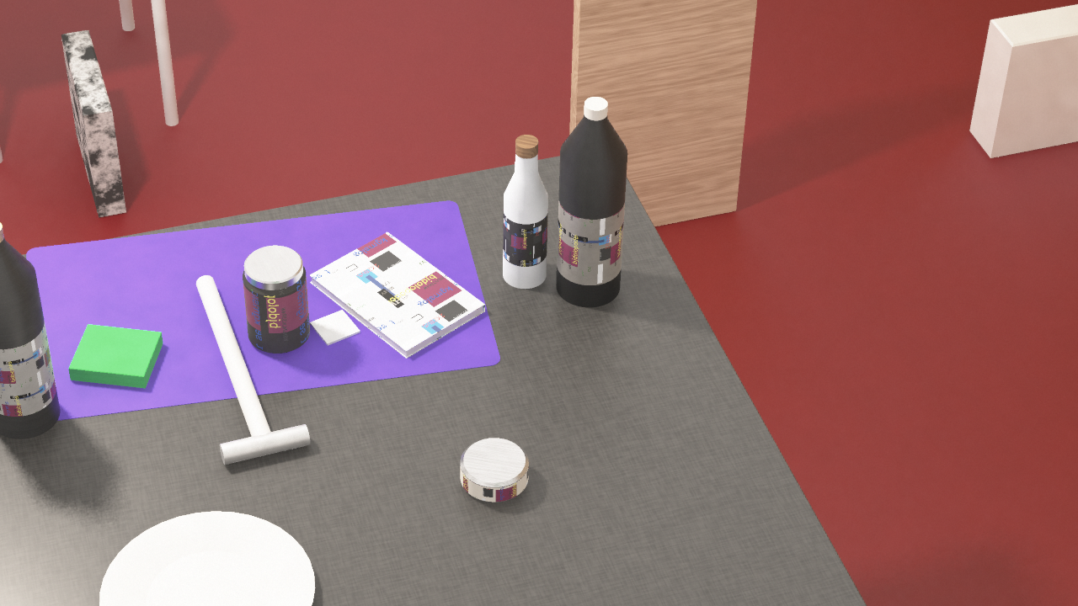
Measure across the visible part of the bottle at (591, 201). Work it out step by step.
Real span ≈ 8.6 cm
Opposite edges: (559, 200), (624, 203)
Apparent span = √((624 - 559)² + (203 - 200)²) = 65 px
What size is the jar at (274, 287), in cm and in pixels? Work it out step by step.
Real span ≈ 14.3 cm
Opposite edges: (272, 245), (279, 353)
Apparent span = √((279 - 272)² + (353 - 245)²) = 108 px
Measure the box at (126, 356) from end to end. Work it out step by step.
Real span ≈ 10.6 cm
Opposite edges: (76, 351), (155, 360)
Apparent span = √((155 - 76)² + (360 - 351)²) = 80 px
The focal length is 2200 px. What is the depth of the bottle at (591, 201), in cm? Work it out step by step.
Distance from the camera = focal length × real span / apparent span = 2200 × 8.6 / 65 = 291.1 cm
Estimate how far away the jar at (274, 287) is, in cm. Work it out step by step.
Distance from the camera = focal length × real span / apparent span = 2200 × 14.3 / 108 = 291.3 cm
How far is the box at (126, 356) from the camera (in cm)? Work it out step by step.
Distance from the camera = focal length × real span / apparent span = 2200 × 10.6 / 80 = 291.5 cm
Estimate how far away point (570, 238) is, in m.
2.91
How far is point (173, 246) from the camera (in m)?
3.06
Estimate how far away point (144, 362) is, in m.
2.85
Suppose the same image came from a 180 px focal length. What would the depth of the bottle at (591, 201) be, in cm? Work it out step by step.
Distance from the camera = focal length × real span / apparent span = 180 × 8.6 / 65 = 23.8 cm
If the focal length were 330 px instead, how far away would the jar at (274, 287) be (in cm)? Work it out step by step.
Distance from the camera = focal length × real span / apparent span = 330 × 14.3 / 108 = 43.7 cm
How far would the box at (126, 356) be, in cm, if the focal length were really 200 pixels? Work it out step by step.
Distance from the camera = focal length × real span / apparent span = 200 × 10.6 / 80 = 26.5 cm
